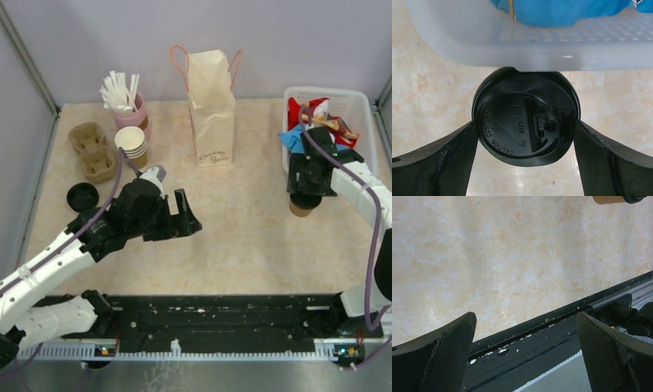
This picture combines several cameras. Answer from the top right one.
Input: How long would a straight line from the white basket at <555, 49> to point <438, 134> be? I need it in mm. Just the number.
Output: 216
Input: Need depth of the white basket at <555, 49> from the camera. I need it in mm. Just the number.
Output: 119
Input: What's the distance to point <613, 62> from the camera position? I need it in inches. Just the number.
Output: 4.7
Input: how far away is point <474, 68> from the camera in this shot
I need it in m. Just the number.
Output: 0.229
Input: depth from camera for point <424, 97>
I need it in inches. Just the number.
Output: 9.6
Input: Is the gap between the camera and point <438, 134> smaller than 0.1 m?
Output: Nope
